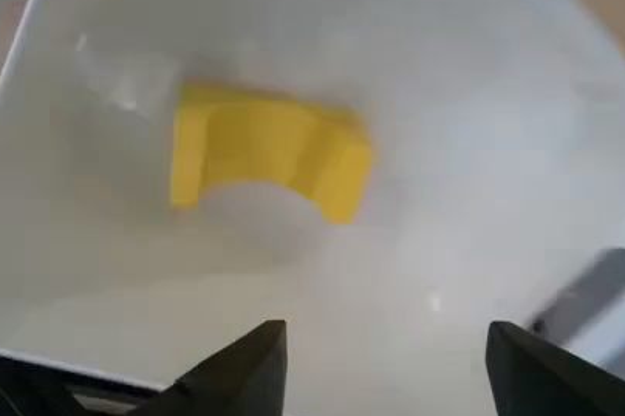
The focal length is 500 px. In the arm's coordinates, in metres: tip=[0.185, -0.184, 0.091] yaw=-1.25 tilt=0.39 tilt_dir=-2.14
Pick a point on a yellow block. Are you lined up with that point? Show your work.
Yellow block: at (251, 136)
Going straight down, the gripper lands at: (312, 158)
Gap right in the image ≈ -0.021 m
Gap up in the image ≈ 0.010 m
Image right, in the arm's axes = (cos(yaw), sin(yaw)) = (cos(-1.25), sin(-1.25)) = (0.315, -0.949)
Image up, in the arm's axes = (-sin(yaw), cos(yaw)) = (0.949, 0.315)
Move = gap right × image right + gap up × image up = -0.021 × (0.315, -0.949) + 0.010 × (0.949, 0.315) = (0.003, 0.023) m
Target = tip + move = (0.185, -0.184) + (0.003, 0.023) = (0.188, -0.161) m
Length of the move = √(0.003² + 0.023²) = 0.023 m
Lined up (within 0.02 m)? 0.023 ≥ 0.02, so no
